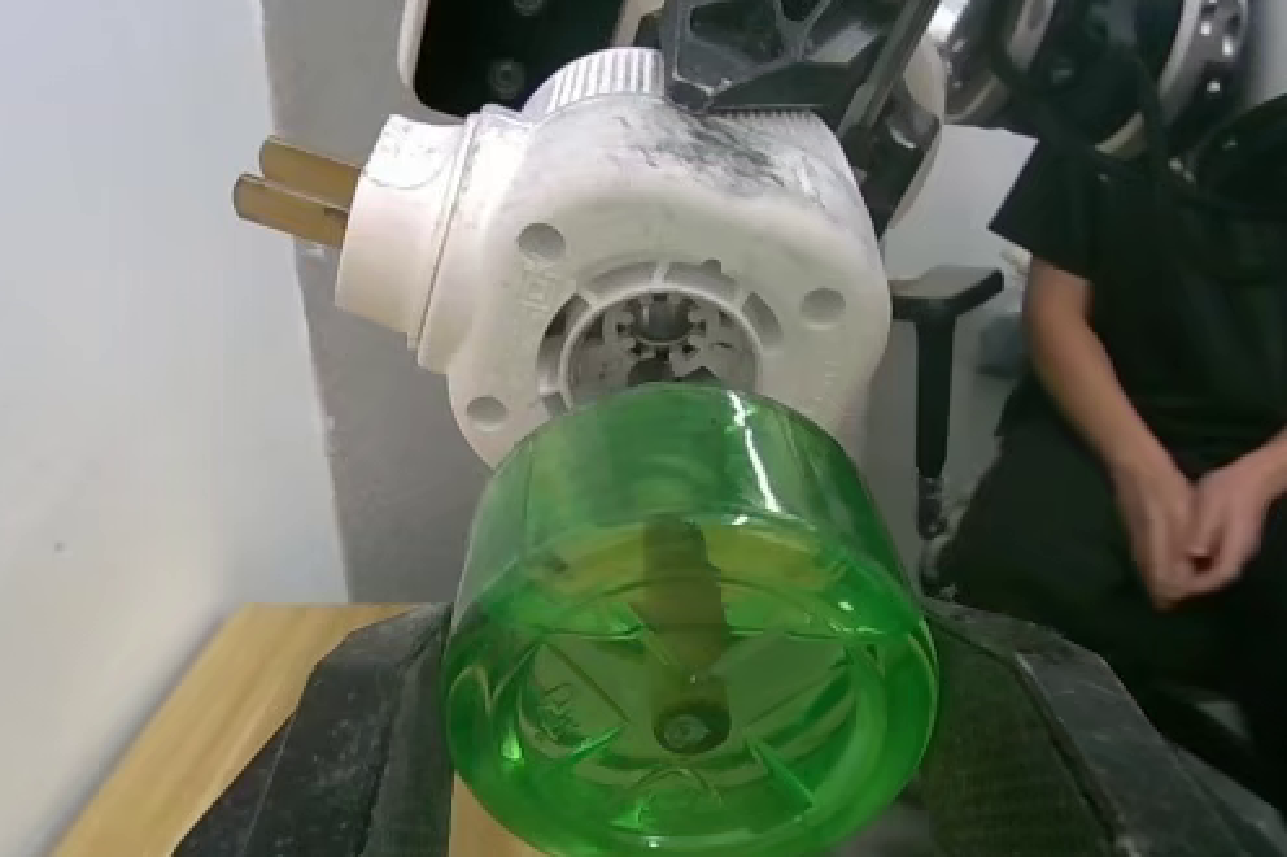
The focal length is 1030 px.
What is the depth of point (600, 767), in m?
0.094
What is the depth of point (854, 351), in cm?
12.6
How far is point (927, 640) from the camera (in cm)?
8.5
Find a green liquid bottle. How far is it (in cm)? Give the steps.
Pixel: (691, 663)
Endpoints: (452, 633), (927, 633)
Apparent size = 927 - 452 = 475 px
Physical size: about 3.9 cm
Distance from the camera = focal length * physical size / apparent size = 1030 * 3.9 / 475 = 8.5 cm
